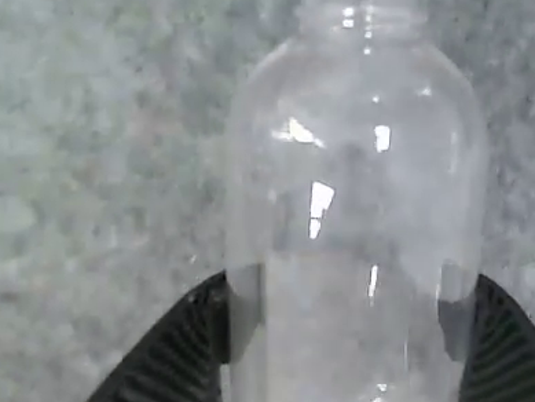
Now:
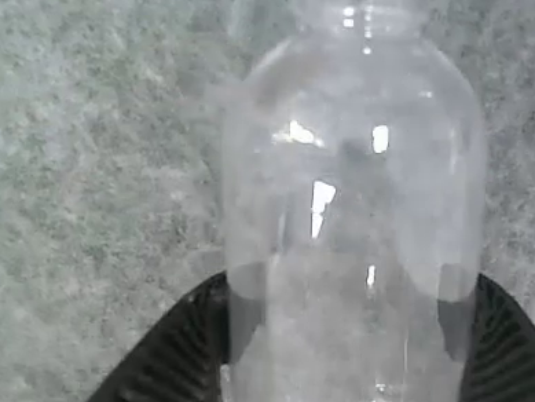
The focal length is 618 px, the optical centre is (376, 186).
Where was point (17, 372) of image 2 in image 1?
[64, 319]
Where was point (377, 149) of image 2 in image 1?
moved
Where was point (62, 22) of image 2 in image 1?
[116, 6]
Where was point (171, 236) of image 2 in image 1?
[204, 197]
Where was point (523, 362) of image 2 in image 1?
on the gripper
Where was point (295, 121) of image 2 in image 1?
moved
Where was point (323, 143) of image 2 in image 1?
moved
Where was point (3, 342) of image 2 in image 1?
[52, 289]
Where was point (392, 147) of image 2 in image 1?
moved
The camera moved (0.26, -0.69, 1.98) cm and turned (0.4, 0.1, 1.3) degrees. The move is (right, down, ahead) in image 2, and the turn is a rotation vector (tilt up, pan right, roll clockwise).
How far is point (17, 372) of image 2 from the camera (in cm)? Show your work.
Same point in image 1: (64, 319)
Lens distortion: small
With the camera's turn undone = (64, 319) rotated by (-0.4, -0.1, -1.3) degrees = (65, 331)
Parallax in x = 65 - 17 = 48 px
Pixels from centre = 65 - 376 = -311 px
Depth = (focal length * move right - pixels from centre * move ahead) / parallax = (618 * 0.26 - (-311) * 1.98) / 48 = (160.68 - (-615.78)) / 48 = 776.46 / 48 = 16.2 cm
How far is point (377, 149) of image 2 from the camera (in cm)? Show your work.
Same point in image 1: it moved, so can't triangulate
Estimated depth ~ 13.1 cm
